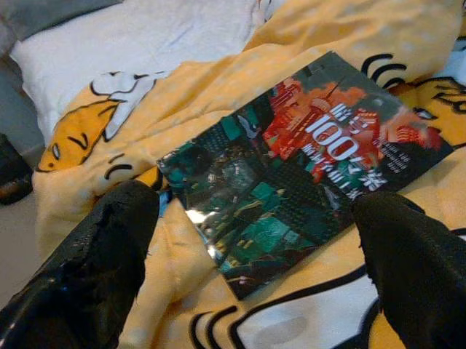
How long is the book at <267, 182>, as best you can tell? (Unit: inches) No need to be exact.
8in

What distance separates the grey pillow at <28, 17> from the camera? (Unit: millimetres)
1060mm

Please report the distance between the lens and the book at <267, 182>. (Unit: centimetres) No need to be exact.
24cm

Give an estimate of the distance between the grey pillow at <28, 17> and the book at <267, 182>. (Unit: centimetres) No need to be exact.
125cm

